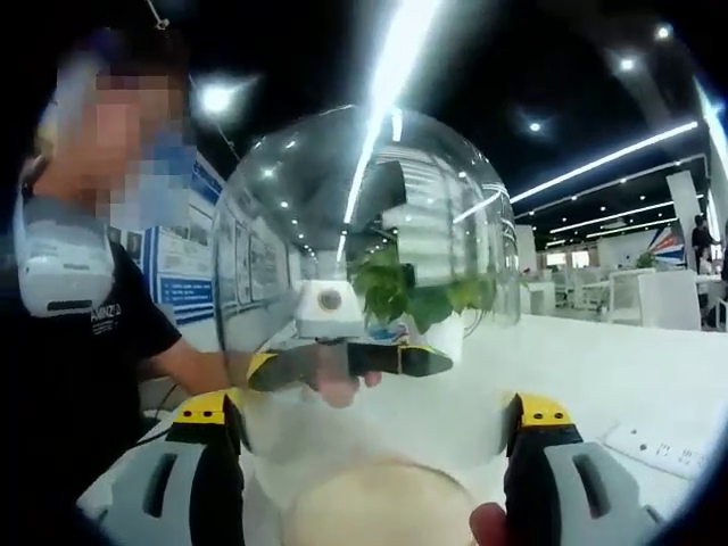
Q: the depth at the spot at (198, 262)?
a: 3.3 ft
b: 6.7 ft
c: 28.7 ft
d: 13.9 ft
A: b
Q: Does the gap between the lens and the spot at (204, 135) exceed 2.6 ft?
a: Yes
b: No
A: a
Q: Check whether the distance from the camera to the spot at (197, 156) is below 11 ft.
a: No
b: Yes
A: b
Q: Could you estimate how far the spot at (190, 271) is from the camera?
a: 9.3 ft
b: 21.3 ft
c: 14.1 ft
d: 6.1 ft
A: d
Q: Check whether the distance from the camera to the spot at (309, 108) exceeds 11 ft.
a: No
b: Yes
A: a
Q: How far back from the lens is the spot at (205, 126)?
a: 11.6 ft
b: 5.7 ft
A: b
